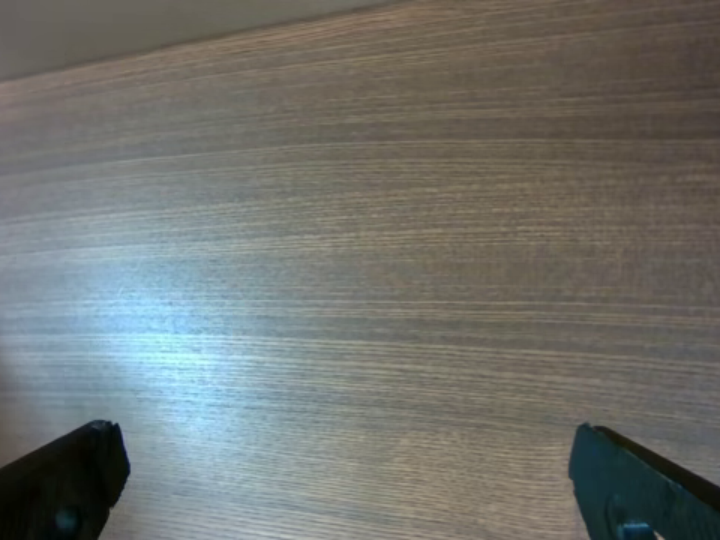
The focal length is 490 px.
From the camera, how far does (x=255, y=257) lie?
1.064 feet

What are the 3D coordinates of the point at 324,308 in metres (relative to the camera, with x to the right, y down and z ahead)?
(-0.022, 0.024, 0.304)

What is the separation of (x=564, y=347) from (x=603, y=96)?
0.495ft

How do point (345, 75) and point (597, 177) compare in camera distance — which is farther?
point (345, 75)

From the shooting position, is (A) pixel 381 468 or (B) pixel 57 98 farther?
(B) pixel 57 98

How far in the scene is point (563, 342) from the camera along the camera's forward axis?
0.27 meters

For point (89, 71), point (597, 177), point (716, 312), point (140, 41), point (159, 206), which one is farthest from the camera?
point (89, 71)

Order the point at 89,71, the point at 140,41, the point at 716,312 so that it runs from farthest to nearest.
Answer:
the point at 89,71, the point at 140,41, the point at 716,312

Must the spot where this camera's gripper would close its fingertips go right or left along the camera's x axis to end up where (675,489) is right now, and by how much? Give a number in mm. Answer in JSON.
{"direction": "right", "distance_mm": 46}

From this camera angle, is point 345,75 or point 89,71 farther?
point 89,71

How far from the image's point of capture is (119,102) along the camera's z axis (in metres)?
0.39

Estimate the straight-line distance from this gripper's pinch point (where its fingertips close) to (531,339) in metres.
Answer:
0.20

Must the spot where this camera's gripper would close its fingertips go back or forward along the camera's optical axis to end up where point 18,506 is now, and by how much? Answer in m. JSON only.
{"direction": "back", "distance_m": 0.031}

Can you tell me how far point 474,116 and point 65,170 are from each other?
0.32 m

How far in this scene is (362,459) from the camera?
0.28m

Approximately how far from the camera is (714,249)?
10.15 inches

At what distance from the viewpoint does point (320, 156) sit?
1.079 feet

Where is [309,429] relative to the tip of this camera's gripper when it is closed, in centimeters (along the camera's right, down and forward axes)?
(-2.7, 6.1, 19.5)

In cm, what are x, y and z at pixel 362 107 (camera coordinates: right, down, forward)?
(0.1, -11.0, 32.9)

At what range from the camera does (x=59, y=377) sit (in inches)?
13.49

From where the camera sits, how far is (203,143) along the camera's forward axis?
356mm

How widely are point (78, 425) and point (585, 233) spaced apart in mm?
350

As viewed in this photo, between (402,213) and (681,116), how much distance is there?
166mm

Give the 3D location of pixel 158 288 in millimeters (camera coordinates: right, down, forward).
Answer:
(-142, 13, 338)

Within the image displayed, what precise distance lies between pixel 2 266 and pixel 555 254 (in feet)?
1.35

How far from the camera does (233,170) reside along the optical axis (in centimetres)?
34.4

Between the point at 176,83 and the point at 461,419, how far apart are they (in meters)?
0.32
